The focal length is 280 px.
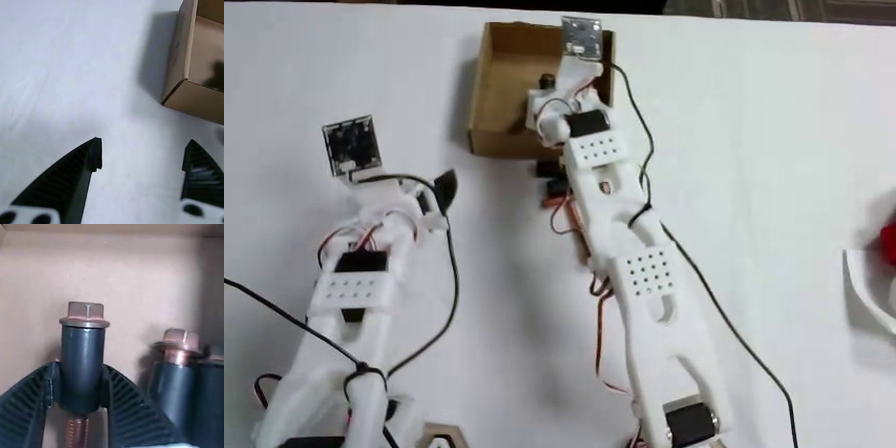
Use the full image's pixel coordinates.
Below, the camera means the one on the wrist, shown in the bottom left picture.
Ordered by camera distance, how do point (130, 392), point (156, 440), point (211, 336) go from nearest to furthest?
1. point (156, 440)
2. point (130, 392)
3. point (211, 336)

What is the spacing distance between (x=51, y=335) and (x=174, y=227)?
9.8 centimetres

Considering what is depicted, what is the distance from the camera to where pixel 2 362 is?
167 mm

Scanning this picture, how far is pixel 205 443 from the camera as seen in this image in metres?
0.126

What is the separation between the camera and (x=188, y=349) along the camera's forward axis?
13.5 cm

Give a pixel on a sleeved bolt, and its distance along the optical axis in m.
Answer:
(83, 337), 0.123 m

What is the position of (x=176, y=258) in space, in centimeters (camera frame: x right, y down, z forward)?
(3.9, -4.7, 17.5)

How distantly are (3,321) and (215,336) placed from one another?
126 millimetres

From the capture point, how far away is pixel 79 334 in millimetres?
122

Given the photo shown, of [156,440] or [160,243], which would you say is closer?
[156,440]

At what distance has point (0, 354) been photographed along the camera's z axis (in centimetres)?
16.9

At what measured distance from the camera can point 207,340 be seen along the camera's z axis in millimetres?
159

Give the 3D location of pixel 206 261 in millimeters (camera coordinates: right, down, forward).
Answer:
(56, -44, 173)

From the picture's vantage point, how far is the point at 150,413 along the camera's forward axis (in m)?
0.100

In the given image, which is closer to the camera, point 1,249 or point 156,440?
point 156,440

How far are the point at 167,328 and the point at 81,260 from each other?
0.071 m

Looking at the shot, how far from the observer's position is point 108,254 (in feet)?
0.596
